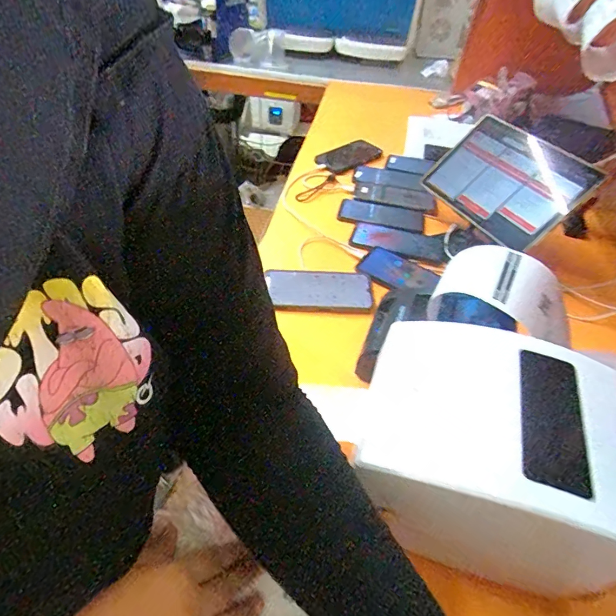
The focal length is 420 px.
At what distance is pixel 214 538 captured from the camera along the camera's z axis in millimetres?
332

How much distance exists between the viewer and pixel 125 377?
19.7 cm

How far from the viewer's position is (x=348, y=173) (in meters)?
0.907

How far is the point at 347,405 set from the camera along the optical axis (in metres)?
0.467

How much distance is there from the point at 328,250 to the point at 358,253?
0.169ft

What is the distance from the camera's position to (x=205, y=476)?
311 mm

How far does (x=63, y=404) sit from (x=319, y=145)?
120.5cm

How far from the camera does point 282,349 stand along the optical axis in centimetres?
31.0

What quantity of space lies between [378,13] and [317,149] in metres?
0.543

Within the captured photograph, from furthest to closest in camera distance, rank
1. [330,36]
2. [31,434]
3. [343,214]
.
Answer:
[330,36]
[343,214]
[31,434]

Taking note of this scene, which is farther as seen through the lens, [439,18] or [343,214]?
[439,18]

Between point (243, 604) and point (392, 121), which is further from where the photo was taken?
point (392, 121)

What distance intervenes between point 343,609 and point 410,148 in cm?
101.9

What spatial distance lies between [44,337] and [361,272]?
0.534 m

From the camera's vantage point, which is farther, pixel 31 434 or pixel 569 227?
pixel 569 227

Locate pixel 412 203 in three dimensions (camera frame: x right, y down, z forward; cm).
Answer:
(20.4, -20.4, 82.4)

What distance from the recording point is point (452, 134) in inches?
41.73

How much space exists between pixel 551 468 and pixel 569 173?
569 millimetres

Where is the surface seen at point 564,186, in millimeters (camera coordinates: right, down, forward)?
(427, -202, 701)

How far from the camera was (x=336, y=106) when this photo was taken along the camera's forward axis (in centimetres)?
123.4

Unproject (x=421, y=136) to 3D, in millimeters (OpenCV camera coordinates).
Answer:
(279, -423, 1035)

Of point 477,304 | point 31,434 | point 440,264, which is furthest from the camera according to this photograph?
point 440,264

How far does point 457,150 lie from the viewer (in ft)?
2.612
